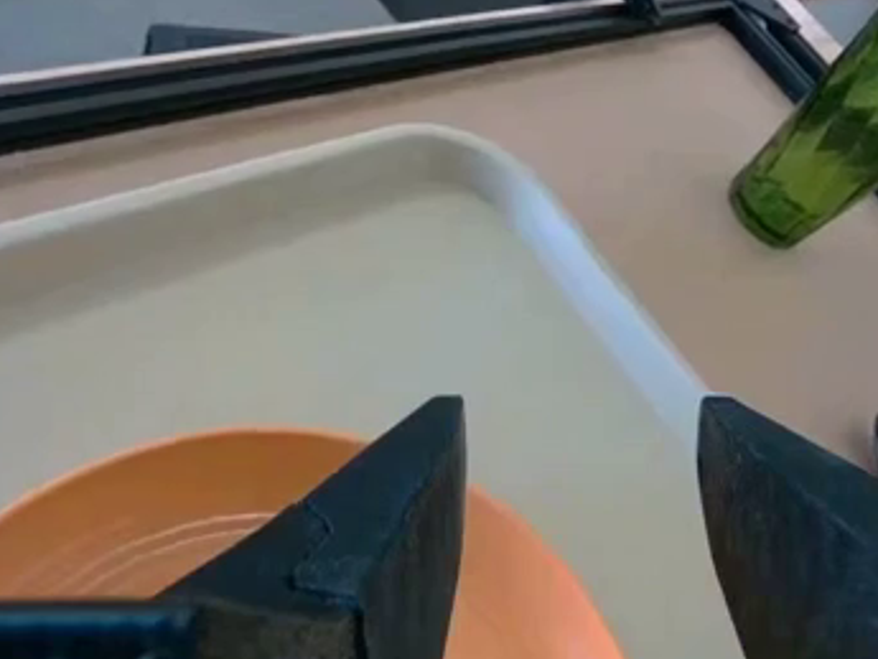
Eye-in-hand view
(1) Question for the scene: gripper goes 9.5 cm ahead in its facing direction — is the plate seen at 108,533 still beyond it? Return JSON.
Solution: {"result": true}
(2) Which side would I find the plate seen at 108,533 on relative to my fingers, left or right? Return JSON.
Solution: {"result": "left"}
